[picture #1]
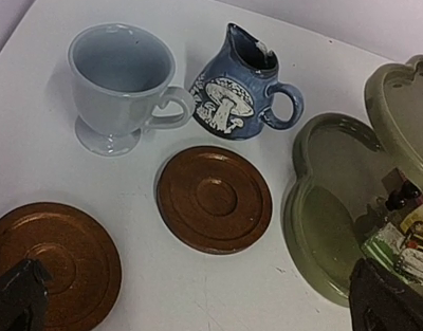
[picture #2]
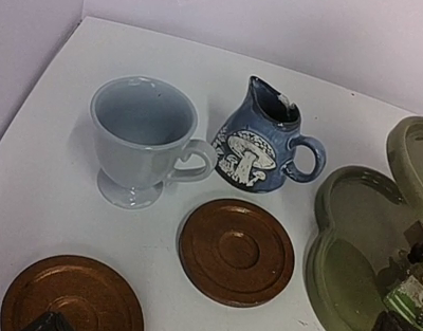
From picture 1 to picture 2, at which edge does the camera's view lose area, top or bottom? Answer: bottom
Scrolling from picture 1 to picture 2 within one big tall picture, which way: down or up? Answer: up
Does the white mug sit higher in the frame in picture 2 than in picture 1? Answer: no
